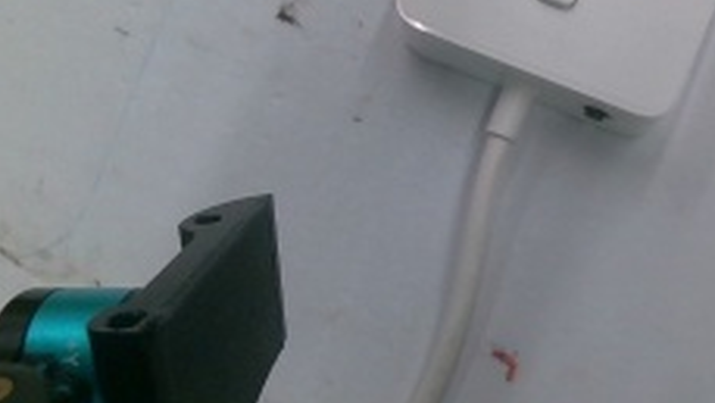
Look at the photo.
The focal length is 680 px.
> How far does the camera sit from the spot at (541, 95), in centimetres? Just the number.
20.2
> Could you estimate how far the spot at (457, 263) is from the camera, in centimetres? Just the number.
21.5
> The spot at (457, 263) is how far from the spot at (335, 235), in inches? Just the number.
1.6
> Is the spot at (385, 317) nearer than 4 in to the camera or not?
No
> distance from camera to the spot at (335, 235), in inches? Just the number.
9.0
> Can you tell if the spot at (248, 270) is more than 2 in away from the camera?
Yes
